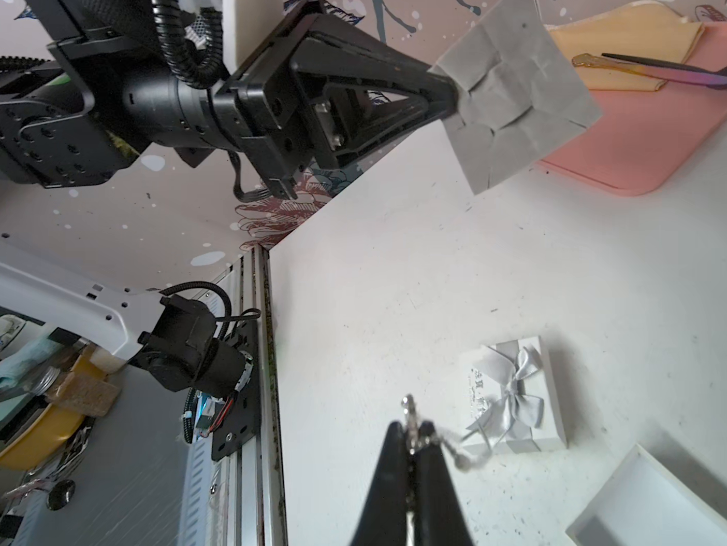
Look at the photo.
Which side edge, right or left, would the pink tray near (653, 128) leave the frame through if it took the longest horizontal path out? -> left
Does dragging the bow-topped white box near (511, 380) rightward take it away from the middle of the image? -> yes
